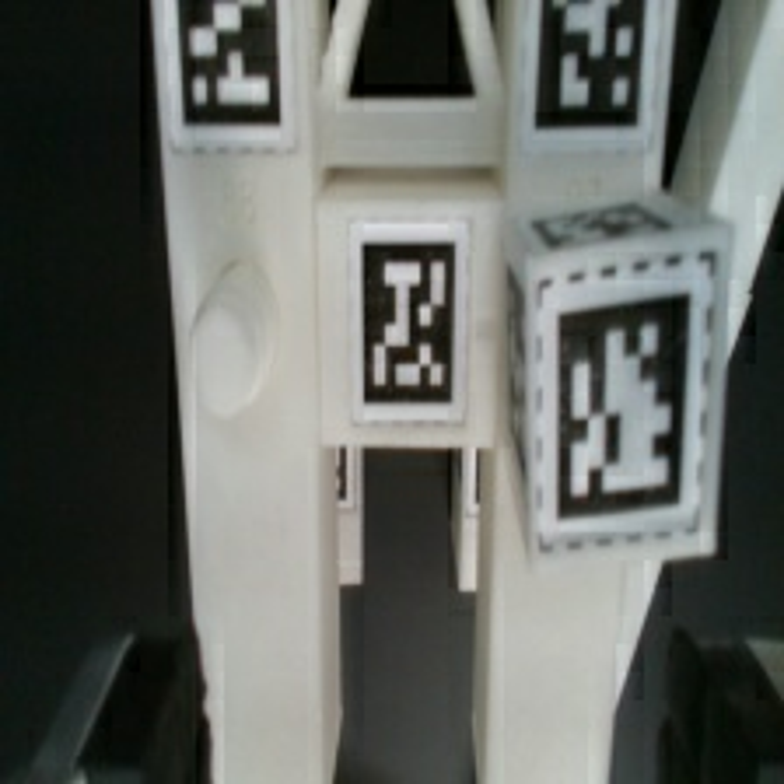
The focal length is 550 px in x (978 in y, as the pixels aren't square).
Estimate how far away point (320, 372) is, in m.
0.13
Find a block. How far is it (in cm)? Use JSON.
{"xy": [229, 75], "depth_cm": 11.5}
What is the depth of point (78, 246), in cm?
22.2
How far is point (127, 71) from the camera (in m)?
0.21
